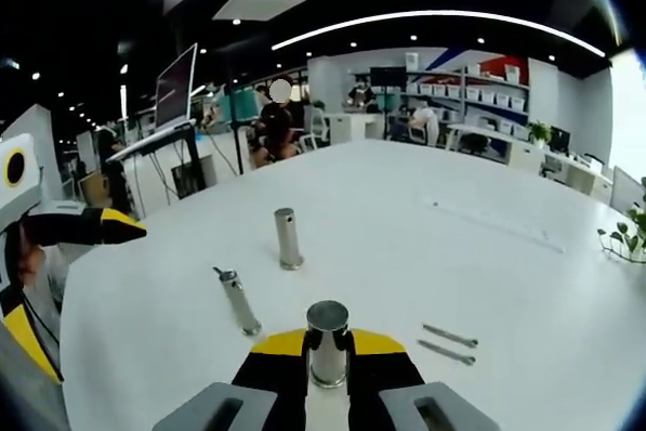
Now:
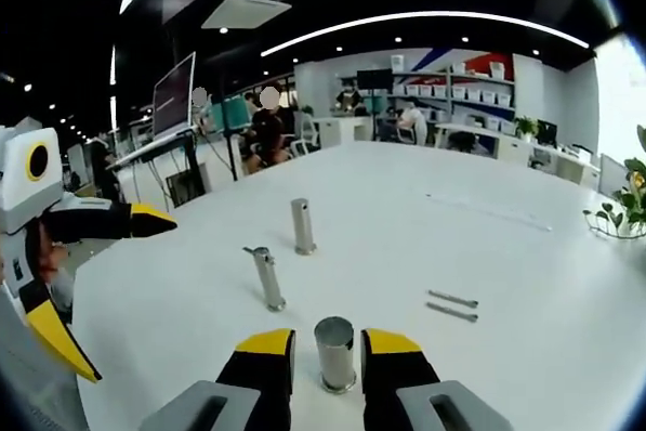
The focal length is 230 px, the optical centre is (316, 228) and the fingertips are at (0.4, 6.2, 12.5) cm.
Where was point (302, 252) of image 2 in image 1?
[287, 267]
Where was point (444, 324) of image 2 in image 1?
[438, 364]
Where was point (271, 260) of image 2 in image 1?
[239, 286]
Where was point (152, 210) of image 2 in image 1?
[122, 216]
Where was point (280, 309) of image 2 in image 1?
[255, 333]
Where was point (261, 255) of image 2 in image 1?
[228, 280]
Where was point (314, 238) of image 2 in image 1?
[300, 252]
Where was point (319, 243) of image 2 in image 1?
[307, 256]
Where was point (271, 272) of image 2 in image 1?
[240, 297]
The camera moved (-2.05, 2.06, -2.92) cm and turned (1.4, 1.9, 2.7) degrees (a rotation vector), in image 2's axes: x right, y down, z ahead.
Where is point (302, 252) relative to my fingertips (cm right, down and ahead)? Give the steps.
In image 1: (287, 267)
Lens distortion: small
Without the rotation = (287, 267) rotated by (-1.4, -1.9, -2.7) degrees = (281, 275)
Disparity in y = 275 - 252 = 23 px
Pixels from centre = 275 - 228 = 47 px
Depth = (focal length * move down - pixels from centre * move ahead) / disparity = (230 * 2.06 - 47 * (-2.92)) / 23 = (473.8 - (-137.24)) / 23 = 611.04 / 23 = 26.6 cm
Right of the camera = (x - centre x) * depth / focal length = (302 - 316) * 26.6 / 230 = -1.6 cm
Down from the camera = (y - centre y) * depth / focal length = (252 - 228) * 26.6 / 230 = 2.8 cm
Offset = (right, down, depth) - fingertips = (-1.6, 2.8, 26.6) - (0.4, 6.2, 12.5) = (-2.0, -3.4, 14.1) cm
Would closing now pinch that exact spot? no
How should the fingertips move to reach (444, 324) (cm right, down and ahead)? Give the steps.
In image 1: (438, 364)
Lens distortion: too large to triangulate
Depth by eye ~ 16.1 cm
Right of the camera ~ 10.9 cm
Down from the camera ~ 8.1 cm
Offset = (right, down, depth) - fingertips = (10.9, 8.1, 16.1) - (0.4, 6.2, 12.5) = (10.5, 1.9, 3.6) cm
Would closing now pinch that exact spot? no
